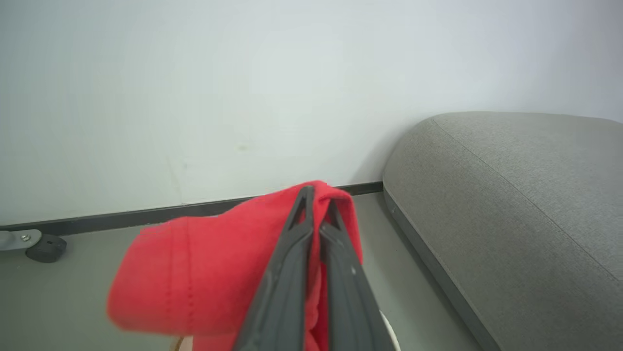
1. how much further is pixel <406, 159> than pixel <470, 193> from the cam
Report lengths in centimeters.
13.6 cm
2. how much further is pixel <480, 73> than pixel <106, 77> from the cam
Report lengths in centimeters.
22.2 cm
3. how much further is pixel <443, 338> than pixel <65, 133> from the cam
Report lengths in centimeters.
13.6 cm
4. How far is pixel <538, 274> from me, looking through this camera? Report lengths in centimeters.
35.0 cm
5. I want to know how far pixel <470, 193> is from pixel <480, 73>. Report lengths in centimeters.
34.8 cm
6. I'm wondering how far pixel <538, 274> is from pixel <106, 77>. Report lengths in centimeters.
74.2 cm
